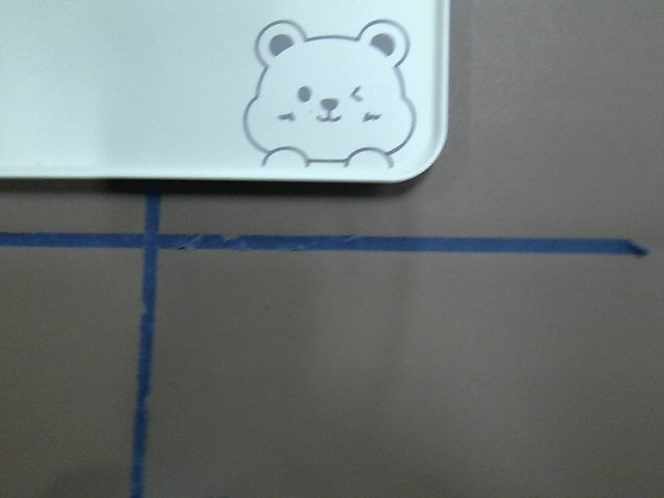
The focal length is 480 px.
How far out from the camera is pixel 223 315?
316mm

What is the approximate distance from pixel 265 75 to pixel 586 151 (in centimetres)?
21.7

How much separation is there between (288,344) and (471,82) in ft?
0.691

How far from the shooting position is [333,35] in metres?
0.321

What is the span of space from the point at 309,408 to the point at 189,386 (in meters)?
0.080

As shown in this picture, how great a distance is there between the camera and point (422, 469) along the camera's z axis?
1.002 ft

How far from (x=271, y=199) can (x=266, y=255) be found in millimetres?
37

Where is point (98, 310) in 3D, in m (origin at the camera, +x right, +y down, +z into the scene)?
(-0.157, 0.042, 0.320)

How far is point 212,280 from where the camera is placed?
31.8cm

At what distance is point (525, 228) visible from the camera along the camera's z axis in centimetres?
31.1

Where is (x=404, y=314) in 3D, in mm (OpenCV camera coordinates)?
(46, 44, 311)

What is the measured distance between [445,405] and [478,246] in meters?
0.104

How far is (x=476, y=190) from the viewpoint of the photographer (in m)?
0.313

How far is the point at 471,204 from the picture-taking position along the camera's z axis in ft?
1.027

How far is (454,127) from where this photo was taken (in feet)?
1.038

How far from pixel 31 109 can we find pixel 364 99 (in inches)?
8.98

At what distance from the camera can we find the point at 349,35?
32.1cm

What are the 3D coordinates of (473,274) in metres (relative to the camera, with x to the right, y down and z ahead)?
(0.091, 0.017, 0.311)
